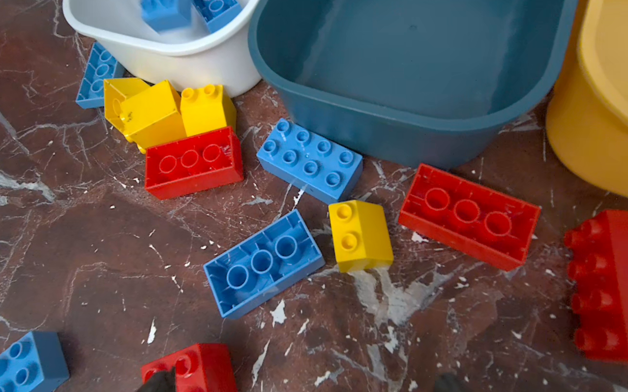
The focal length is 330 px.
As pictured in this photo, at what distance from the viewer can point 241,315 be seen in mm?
199

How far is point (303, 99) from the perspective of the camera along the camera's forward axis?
17.7cm

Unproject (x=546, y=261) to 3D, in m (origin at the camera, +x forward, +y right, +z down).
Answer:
(0.188, 0.129, 0.034)

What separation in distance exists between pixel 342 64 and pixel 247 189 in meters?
0.116

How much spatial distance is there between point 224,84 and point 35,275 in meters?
0.190

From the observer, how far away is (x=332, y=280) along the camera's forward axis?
20.0cm

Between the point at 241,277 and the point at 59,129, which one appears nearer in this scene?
the point at 241,277

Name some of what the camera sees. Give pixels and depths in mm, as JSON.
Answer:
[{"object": "red brick", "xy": [199, 380], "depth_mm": 153}]

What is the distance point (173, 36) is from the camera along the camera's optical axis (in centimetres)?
25.0

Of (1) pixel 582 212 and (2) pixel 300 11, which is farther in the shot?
(2) pixel 300 11

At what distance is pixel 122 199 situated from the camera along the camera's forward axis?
0.796ft

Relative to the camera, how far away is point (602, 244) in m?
0.163

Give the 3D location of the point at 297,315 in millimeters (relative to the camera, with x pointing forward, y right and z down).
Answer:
(195, -11, 67)

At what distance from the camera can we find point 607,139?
6.29 inches

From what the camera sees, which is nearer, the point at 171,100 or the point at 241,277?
the point at 241,277

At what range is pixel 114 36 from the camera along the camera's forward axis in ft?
0.711

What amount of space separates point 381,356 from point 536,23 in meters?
0.204

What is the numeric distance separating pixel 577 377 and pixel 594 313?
32 millimetres
